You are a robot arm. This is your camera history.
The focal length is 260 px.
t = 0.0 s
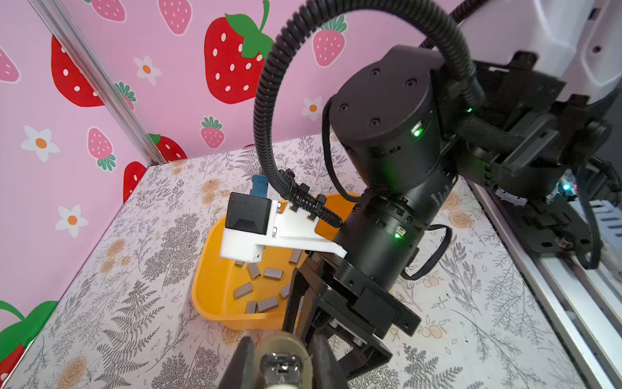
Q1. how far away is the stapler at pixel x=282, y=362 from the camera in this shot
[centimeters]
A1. 8.9

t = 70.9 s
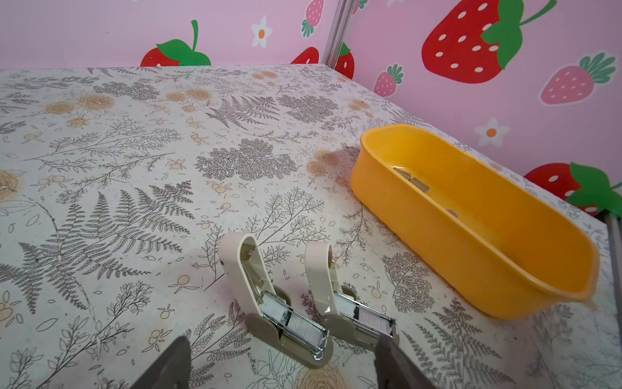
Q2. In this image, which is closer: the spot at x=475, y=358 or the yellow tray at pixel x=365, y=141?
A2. spot at x=475, y=358

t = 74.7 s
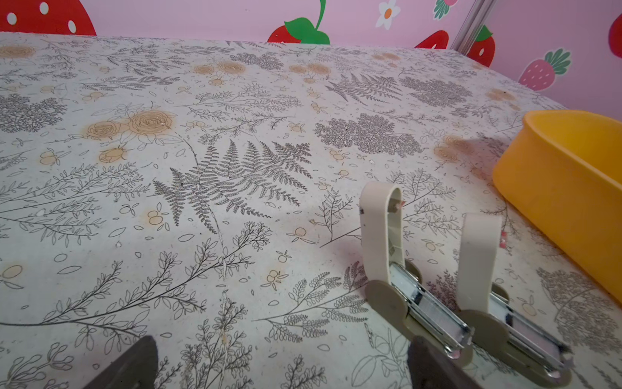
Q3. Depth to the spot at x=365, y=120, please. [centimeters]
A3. 34.6

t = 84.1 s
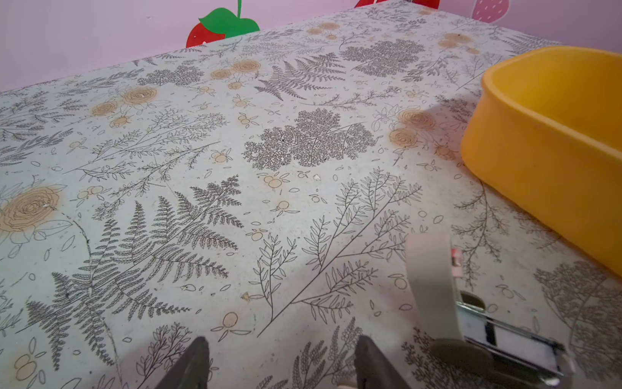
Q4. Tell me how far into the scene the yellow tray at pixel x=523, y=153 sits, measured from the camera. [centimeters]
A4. 19.5

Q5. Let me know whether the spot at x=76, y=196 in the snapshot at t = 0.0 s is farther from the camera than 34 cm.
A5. Yes

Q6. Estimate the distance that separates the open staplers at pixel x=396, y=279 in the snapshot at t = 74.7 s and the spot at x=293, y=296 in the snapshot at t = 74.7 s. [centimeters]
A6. 6.5

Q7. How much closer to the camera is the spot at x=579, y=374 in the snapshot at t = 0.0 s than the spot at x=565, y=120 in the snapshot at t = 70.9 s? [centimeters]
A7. 29.3

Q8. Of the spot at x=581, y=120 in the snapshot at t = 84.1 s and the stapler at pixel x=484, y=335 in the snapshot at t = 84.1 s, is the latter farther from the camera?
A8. No

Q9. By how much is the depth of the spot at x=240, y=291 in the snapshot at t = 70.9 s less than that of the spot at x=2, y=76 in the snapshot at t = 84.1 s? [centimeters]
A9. 14.1

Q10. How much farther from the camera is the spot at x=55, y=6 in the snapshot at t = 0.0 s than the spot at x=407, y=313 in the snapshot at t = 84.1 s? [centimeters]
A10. 31.7

